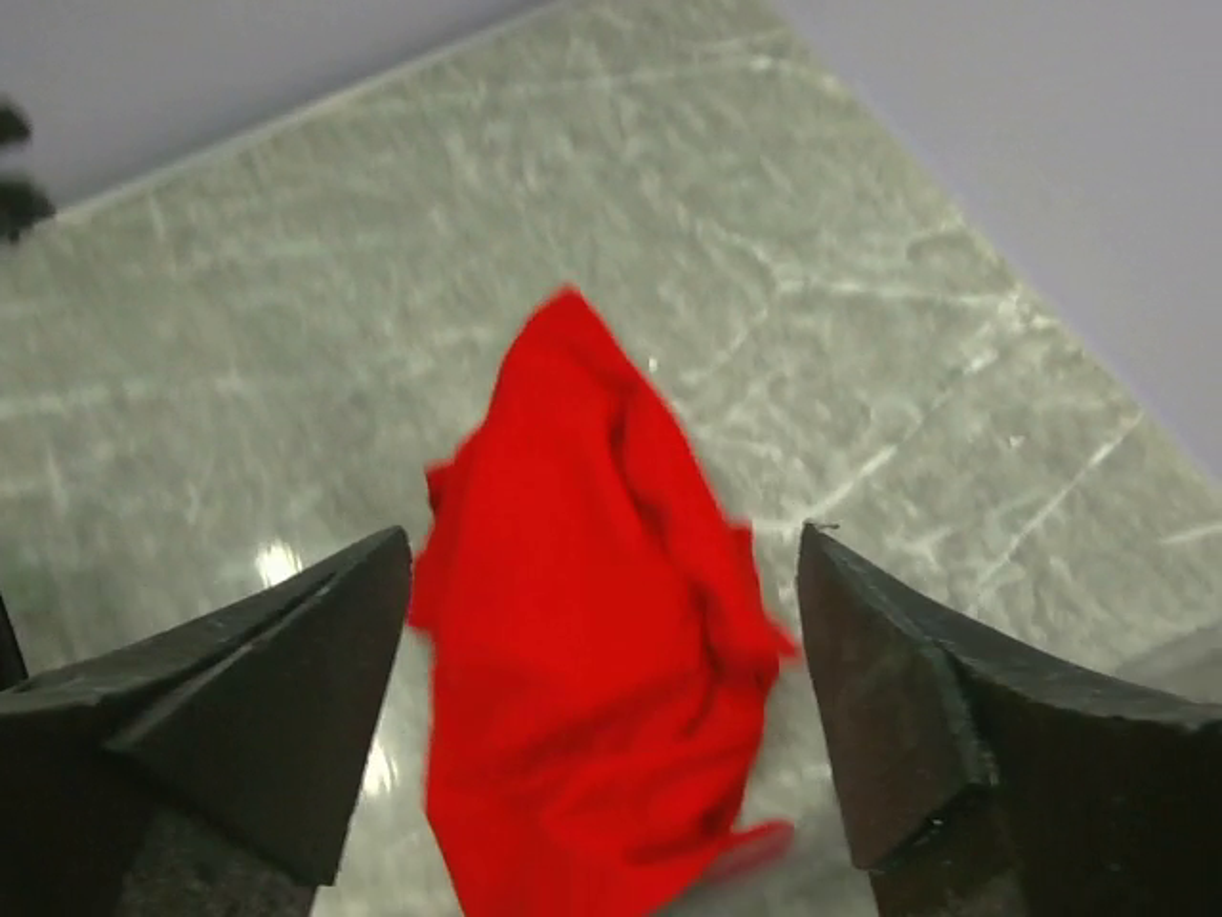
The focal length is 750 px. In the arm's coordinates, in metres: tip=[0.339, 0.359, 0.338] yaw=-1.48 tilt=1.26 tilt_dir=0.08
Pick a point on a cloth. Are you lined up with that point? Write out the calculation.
Cloth: pixel (608, 650)
Going straight down, the gripper lands at: (606, 680)
Gap right in the image ~ 0.000 m
Gap up in the image ~ 0.014 m
Image right, in the arm's axes = (cos(yaw), sin(yaw)) = (cos(-1.48), sin(-1.48)) = (0.091, -0.996)
Image up, in the arm's axes = (-sin(yaw), cos(yaw)) = (0.996, 0.091)
Move = gap right * image right + gap up * image up = 0.000 * (0.091, -0.996) + 0.014 * (0.996, 0.091) = (0.014, 0.001) m
New position = tip + move = (0.339, 0.359) + (0.014, 0.001) = (0.353, 0.360) m
Length of the move = sqrt(0.014**2 + 0.001**2) = 0.014 m
Lined up (within 0.02 m)? 0.014 < 0.02, so yes
